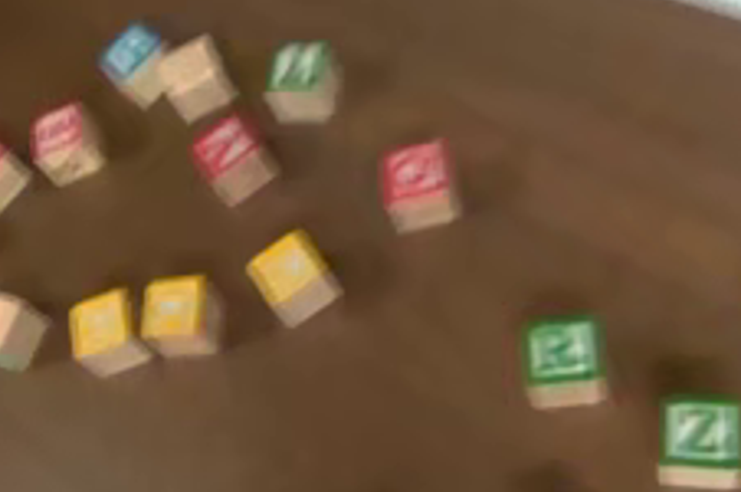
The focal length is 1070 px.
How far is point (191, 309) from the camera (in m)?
0.545
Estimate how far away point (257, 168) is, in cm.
59.2
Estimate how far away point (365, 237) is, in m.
0.567
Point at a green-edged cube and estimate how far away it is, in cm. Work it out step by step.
Position in the image: (565, 342)
Endpoints: (560, 321), (569, 406)
Span in pixels = √((569 - 560)² + (406 - 321)²) = 85 px
Physical span ≈ 3.9 cm
Distance from the camera = focal length × physical span / span in pixels = 1070 × 3.9 / 85 = 49.1 cm
